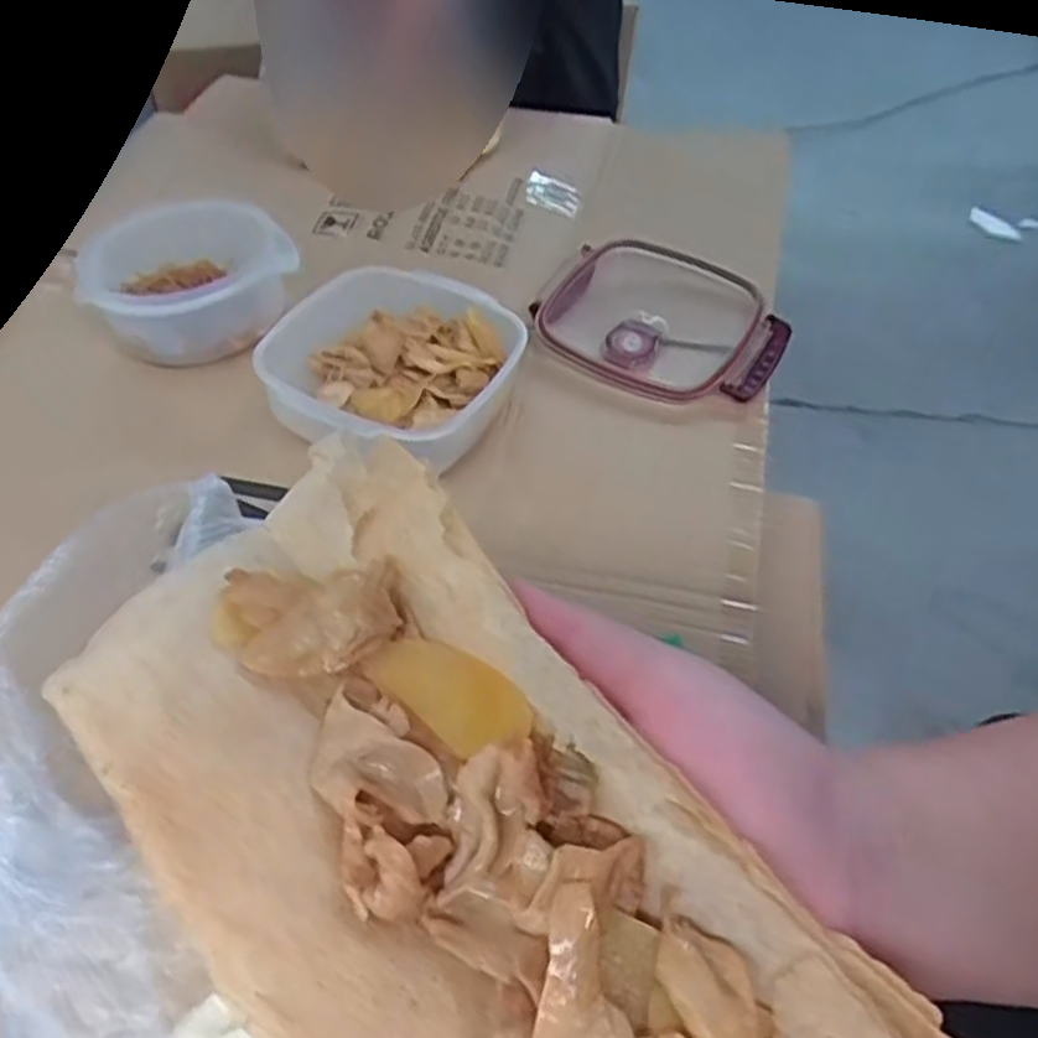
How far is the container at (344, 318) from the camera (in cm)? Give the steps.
Edges: (260, 340), (504, 401)
True size ≈ 16.8 cm
Size in pixels = √((504 − 260)² + (401 − 340)²) = 252 px
Focal length ≈ 890 px
Distance = focal length × true size ÷ size in pixels = 890 × 16.8 ÷ 252 = 59.3 cm
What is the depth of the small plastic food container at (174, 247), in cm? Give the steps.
Edges: (75, 265), (299, 265)
True size ≈ 16.7 cm
Size in pixels = 299 − 75 = 224 px
Distance = focal length × true size ÷ size in pixels = 890 × 16.7 ÷ 224 = 66.4 cm
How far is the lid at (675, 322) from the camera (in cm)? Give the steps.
Edges: (549, 281), (773, 372)
True size ≈ 18.5 cm
Size in pixels = √((773 − 549)² + (372 − 281)²) = 242 px
Distance = focal length × true size ÷ size in pixels = 890 × 18.5 ÷ 242 = 68.0 cm
